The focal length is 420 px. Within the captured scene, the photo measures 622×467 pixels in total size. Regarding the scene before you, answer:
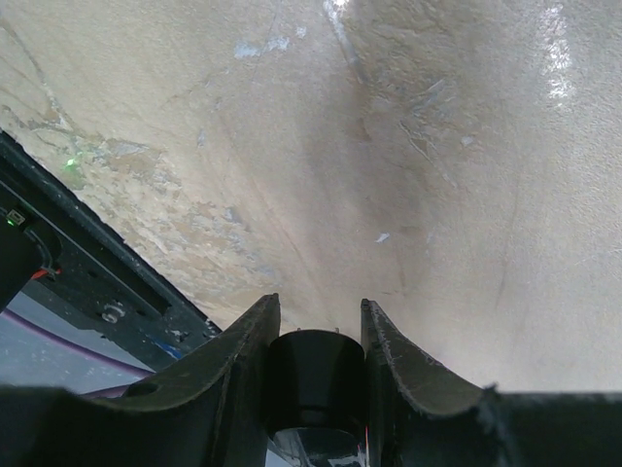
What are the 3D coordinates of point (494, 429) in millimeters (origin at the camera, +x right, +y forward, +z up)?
(16, 34, -17)

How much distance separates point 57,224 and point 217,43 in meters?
0.144

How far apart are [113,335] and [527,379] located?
0.966 feet

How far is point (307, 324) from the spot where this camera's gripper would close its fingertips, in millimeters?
107

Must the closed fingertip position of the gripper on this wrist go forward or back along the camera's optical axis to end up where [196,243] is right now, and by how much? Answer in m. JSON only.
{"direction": "forward", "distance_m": 0.069}

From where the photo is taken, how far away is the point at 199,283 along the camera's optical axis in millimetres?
248

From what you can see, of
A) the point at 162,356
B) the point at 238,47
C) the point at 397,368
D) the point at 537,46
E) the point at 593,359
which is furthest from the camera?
the point at 162,356

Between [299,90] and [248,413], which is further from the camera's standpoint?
[299,90]

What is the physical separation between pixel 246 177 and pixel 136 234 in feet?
0.293

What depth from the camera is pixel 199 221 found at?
7.94 inches

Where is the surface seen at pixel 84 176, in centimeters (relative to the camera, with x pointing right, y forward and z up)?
(-10.4, 20.0, 2.6)

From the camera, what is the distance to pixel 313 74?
12.9 cm

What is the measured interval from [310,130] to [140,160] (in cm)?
8.0

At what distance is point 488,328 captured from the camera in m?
0.204

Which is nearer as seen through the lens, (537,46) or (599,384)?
(537,46)

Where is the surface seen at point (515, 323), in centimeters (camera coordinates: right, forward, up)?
(10.0, 19.5, -4.4)

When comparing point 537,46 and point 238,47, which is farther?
point 238,47

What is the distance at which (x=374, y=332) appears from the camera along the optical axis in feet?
0.353

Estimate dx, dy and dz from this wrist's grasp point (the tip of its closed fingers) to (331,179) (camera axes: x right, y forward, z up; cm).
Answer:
(0.5, 1.1, 4.6)

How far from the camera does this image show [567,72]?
4.19 inches

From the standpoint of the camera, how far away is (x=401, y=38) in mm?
113

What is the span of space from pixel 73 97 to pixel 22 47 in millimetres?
21

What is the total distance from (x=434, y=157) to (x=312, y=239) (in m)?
0.071

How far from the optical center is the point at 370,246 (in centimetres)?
18.2

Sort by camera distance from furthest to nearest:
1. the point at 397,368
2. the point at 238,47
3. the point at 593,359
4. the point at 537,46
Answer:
the point at 593,359 → the point at 238,47 → the point at 537,46 → the point at 397,368

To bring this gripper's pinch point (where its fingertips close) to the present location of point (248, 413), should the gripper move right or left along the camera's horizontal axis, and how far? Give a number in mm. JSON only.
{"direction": "left", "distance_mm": 19}

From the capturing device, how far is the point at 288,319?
0.253 meters
